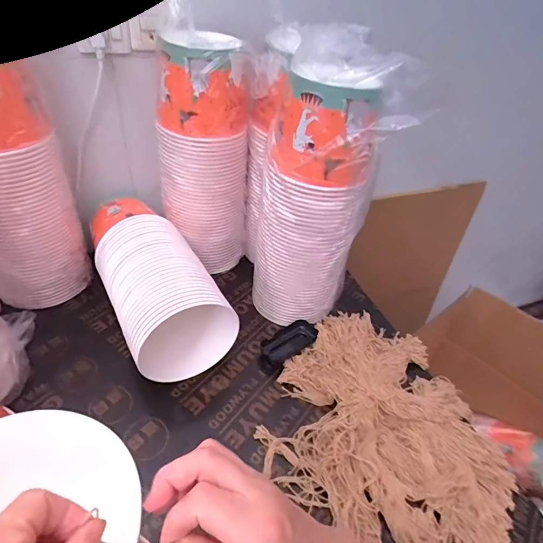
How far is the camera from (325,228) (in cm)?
60.0

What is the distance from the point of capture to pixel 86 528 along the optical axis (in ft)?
0.746

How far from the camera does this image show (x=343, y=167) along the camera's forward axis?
54.0 centimetres

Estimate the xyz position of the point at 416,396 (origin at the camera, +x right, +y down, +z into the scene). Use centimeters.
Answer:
(23.0, 19.9, 61.5)

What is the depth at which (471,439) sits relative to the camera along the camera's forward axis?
0.575 m

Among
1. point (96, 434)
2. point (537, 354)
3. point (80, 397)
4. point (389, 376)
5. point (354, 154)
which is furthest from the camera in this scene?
point (537, 354)

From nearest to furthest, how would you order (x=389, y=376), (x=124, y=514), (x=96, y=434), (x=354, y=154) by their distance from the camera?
(x=124, y=514) → (x=96, y=434) → (x=354, y=154) → (x=389, y=376)

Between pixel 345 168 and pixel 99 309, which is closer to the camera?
pixel 345 168

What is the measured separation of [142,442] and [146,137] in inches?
22.03

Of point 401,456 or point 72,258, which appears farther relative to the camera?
point 72,258

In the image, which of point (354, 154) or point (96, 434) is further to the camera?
point (354, 154)

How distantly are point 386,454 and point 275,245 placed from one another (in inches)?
14.08

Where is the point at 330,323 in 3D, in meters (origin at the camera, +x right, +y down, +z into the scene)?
(0.109, 0.096, 0.717)

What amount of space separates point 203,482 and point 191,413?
1.221 ft

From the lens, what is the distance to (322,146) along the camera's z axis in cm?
52.8

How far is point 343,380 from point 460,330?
2.325ft

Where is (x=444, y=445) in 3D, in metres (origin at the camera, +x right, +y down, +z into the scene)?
(0.247, 0.249, 0.554)

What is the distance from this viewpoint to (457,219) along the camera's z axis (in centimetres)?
130.0

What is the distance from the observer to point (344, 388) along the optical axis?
24.15 inches

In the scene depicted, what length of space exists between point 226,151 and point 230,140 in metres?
0.020

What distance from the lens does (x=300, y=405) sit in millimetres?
623

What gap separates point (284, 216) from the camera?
60.6cm

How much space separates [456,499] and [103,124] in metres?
0.823
